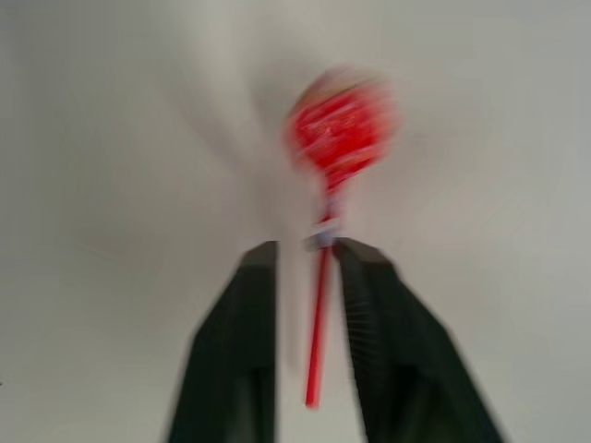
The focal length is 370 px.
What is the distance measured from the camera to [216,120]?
11.9 centimetres

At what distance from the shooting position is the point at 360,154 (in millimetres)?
96

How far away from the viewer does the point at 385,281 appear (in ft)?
0.243

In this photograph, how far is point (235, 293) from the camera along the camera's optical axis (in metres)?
0.074

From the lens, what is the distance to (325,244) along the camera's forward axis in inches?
4.08

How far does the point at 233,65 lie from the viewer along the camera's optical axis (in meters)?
0.118

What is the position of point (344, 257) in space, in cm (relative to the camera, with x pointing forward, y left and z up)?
(8.6, -1.3, -0.9)

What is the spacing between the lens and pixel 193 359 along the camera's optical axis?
6.5 cm

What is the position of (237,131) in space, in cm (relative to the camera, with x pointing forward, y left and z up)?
(11.8, 1.7, 2.9)

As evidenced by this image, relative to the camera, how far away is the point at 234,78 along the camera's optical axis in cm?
11.9

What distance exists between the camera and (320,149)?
9.6 centimetres
